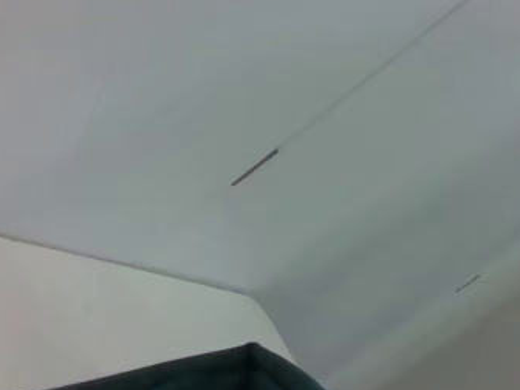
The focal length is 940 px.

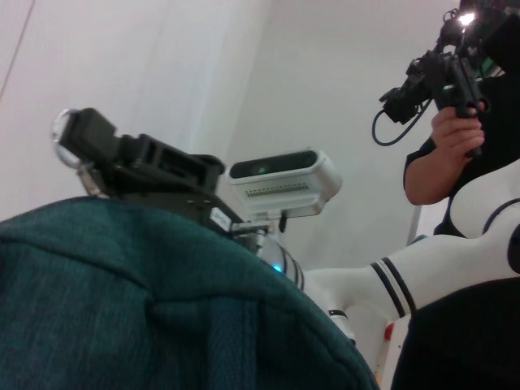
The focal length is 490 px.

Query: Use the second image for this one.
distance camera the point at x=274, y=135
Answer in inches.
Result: approx. 59.2 inches
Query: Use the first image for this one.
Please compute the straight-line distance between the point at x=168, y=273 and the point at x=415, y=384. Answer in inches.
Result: approx. 32.6 inches
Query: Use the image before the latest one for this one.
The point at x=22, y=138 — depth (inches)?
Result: approx. 19.8 inches
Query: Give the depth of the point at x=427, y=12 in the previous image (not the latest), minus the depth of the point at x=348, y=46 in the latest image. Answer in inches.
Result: -37.4 inches
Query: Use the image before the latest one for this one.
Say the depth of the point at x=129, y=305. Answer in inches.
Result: approx. 26.0 inches
